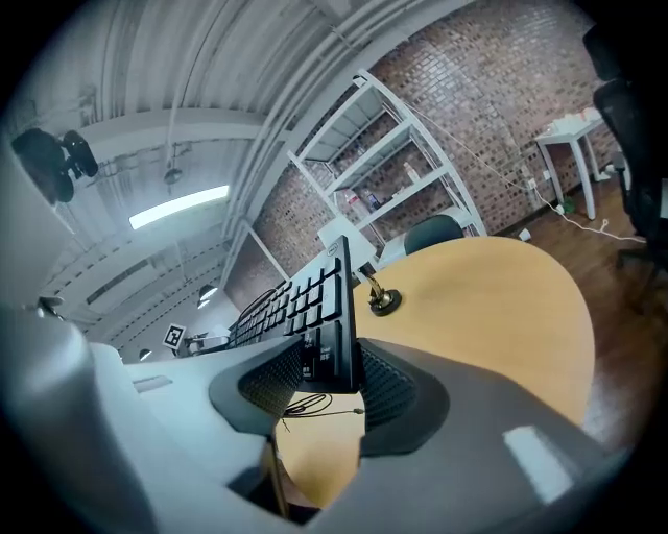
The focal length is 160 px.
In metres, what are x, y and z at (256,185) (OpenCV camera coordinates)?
(-1.390, -1.423, 2.566)

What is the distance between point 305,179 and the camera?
213.2 centimetres

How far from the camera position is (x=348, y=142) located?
5.117 feet

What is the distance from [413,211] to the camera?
1.660m

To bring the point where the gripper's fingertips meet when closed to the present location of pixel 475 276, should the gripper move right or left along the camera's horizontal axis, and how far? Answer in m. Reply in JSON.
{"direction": "right", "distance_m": 0.445}

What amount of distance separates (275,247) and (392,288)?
2.939 metres

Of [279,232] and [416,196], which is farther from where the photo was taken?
[279,232]

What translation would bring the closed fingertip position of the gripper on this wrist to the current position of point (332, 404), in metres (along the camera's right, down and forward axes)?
(0.009, 0.337, 0.238)

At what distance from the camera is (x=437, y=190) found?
1.425 m

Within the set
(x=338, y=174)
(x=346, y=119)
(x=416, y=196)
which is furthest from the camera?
(x=338, y=174)

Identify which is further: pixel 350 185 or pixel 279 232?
pixel 279 232

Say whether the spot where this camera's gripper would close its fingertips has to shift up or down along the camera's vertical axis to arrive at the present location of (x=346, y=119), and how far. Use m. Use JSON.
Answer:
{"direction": "up", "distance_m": 1.330}

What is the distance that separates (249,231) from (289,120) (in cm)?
236.5

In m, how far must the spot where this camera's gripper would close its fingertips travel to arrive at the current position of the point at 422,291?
0.534

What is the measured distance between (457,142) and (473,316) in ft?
5.931

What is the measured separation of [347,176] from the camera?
4.057ft

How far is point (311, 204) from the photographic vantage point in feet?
7.512

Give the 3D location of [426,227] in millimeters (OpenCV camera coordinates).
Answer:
(680, -248, 1020)

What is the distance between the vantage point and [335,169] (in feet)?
6.097

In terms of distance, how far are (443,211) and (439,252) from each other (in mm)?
1231

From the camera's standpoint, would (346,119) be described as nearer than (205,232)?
Yes

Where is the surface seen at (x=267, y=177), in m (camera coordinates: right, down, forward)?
(-1.093, -1.444, 2.391)

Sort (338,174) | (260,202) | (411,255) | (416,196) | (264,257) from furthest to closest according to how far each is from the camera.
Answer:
(264,257) > (260,202) > (338,174) > (416,196) > (411,255)

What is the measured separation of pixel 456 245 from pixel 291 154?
1538 millimetres

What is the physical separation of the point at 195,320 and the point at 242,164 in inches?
241.47

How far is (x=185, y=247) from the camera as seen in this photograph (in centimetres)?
266.9

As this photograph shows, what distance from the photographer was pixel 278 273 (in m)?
3.607
